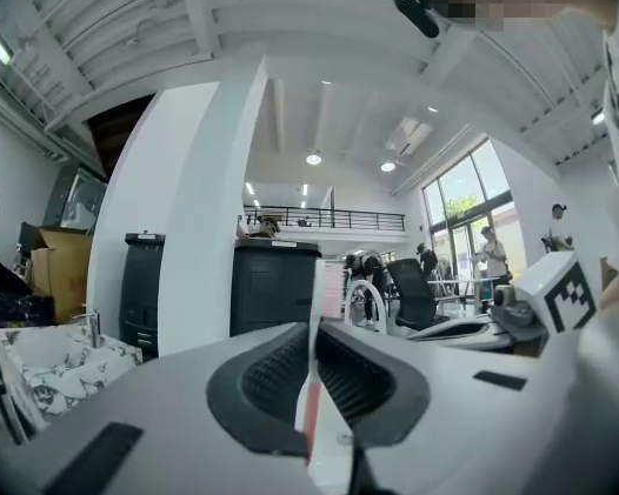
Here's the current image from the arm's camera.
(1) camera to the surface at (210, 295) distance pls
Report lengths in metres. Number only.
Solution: 0.57
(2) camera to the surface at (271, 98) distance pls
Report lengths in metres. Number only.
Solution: 4.08
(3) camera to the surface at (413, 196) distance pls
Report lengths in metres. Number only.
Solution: 6.03
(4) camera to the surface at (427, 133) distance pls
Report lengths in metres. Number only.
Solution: 4.18
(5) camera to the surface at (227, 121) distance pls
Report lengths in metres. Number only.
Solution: 0.68
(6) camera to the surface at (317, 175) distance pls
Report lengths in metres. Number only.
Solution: 6.41
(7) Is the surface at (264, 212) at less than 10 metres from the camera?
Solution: Yes.
